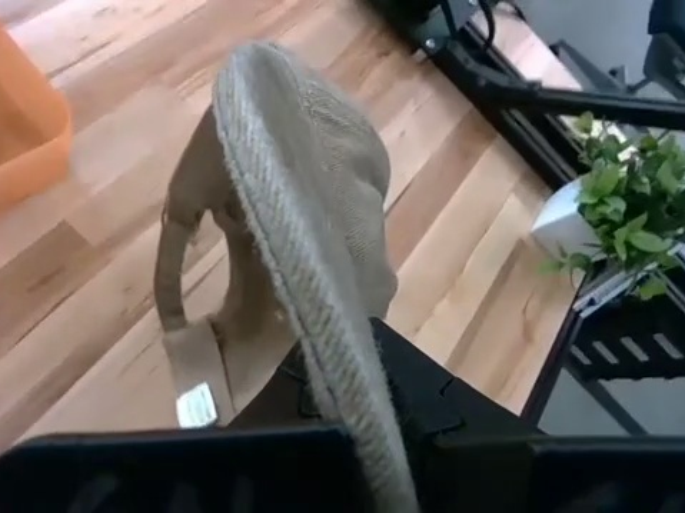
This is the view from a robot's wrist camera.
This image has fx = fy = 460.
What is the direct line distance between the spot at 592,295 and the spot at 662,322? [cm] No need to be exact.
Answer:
~16 centimetres.
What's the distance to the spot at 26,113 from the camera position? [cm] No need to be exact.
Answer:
~34 centimetres.
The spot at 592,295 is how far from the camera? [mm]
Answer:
~539 millimetres.
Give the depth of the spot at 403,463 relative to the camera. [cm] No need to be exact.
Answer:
~7 centimetres.
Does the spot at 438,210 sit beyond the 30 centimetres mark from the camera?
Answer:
Yes.
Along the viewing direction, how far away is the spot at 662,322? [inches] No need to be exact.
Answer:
~24 inches.
